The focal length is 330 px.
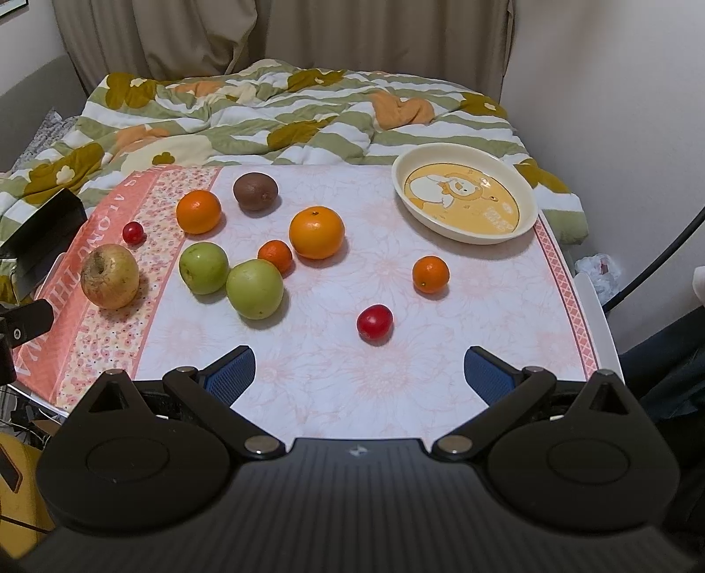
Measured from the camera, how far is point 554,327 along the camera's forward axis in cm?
30.7

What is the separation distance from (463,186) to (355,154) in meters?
0.416

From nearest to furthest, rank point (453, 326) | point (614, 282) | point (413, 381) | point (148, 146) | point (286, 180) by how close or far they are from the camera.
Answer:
point (413, 381) < point (453, 326) < point (286, 180) < point (614, 282) < point (148, 146)

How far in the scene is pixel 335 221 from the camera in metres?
0.333

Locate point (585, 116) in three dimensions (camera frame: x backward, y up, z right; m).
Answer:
(-0.727, 0.470, 0.687)

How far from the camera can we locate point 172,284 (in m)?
0.326

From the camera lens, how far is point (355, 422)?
0.822 feet

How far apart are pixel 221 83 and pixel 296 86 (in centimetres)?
29.8

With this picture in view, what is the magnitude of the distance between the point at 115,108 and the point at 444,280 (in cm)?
126.2

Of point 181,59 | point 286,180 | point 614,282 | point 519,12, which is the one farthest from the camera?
point 181,59

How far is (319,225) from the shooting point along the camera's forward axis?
1.070 feet

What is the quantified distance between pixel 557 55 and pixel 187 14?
1.452m

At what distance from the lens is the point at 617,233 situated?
2.186ft

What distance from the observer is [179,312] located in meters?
0.305

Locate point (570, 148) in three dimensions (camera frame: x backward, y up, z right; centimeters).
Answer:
(-83.3, 39.8, 68.3)

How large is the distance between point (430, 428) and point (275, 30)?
1.541 meters

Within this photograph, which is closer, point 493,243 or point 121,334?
point 121,334

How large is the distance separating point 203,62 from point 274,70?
37.7 centimetres

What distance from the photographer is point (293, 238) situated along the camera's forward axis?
33.4 centimetres

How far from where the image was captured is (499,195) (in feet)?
1.420

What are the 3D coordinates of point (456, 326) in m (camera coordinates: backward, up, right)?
(-0.309, -0.053, 0.097)

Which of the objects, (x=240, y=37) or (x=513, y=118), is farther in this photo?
(x=513, y=118)

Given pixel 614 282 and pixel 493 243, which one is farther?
pixel 614 282
